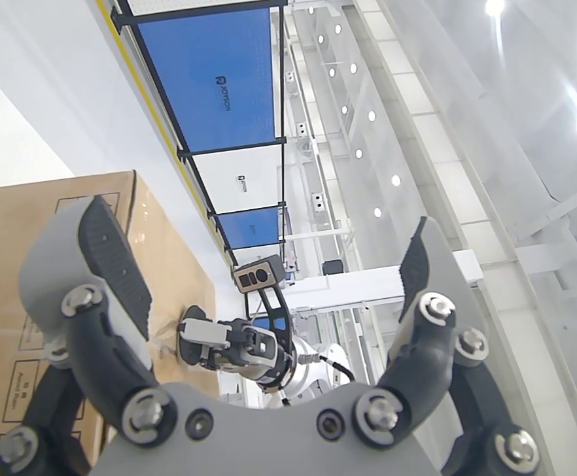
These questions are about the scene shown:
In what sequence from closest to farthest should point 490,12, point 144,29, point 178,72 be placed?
point 144,29 < point 178,72 < point 490,12

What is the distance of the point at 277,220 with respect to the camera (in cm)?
496.9

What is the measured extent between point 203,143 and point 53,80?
6.362ft

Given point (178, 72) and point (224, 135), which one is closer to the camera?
point (178, 72)

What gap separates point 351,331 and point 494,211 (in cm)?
475.0

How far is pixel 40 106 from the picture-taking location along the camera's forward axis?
1121 millimetres

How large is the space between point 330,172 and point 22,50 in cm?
882.0

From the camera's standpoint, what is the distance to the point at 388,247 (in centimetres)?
921.5

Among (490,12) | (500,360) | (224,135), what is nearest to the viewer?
(224,135)

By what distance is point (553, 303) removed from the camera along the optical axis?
644.3 cm

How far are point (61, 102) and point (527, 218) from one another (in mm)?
8223

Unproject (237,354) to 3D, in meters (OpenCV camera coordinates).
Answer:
(-0.055, 0.124, 0.343)

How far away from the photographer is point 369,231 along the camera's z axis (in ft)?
30.935

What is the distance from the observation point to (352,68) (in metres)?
9.562

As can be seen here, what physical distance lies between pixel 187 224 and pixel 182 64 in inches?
66.46

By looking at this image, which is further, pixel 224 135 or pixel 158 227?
pixel 224 135

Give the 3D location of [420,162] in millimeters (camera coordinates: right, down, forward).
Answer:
(3608, -2066, 8561)

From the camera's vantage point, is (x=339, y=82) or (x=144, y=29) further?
(x=339, y=82)

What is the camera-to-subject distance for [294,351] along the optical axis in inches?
16.03

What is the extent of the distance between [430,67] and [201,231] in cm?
793.3

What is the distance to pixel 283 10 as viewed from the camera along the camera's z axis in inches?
79.10

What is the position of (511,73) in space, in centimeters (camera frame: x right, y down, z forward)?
(460.5, -337.7, 618.8)

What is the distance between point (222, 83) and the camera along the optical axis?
2.474 m
